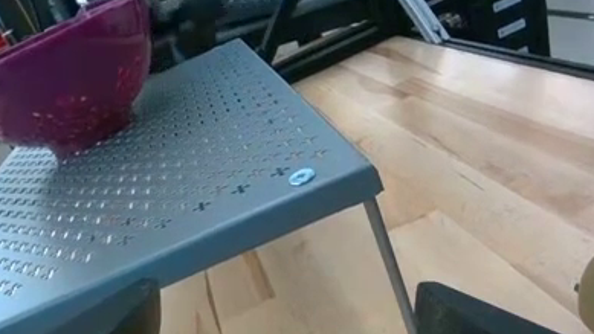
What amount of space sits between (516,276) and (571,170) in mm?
114

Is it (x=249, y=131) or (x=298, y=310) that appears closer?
(x=249, y=131)

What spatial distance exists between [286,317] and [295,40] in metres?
0.623

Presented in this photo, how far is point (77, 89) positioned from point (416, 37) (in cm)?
56.4

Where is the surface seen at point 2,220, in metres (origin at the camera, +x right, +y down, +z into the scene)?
(-0.147, 0.026, 0.230)

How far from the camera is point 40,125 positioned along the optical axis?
27.1 cm

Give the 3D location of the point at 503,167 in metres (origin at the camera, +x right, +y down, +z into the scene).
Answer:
(0.158, 0.001, 0.402)

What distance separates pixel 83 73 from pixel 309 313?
20.2cm

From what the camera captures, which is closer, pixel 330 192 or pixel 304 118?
pixel 330 192

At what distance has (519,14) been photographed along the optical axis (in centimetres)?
87.9

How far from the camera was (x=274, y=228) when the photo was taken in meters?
0.157

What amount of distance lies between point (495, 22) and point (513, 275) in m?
0.659

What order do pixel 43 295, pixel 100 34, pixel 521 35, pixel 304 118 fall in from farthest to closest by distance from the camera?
pixel 521 35, pixel 100 34, pixel 304 118, pixel 43 295

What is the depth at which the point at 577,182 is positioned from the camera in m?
0.360

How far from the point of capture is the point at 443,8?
2.607 ft

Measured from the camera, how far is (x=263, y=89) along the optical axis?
0.894ft

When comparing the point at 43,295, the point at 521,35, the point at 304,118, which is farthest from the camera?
the point at 521,35

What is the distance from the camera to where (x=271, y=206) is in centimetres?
15.5

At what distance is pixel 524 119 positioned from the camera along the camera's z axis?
45.3 cm

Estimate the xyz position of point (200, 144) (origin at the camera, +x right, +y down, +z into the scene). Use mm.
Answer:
(-45, -10, 230)

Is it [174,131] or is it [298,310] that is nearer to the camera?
[174,131]

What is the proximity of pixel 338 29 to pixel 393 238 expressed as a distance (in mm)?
546

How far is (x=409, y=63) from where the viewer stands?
64.2 centimetres
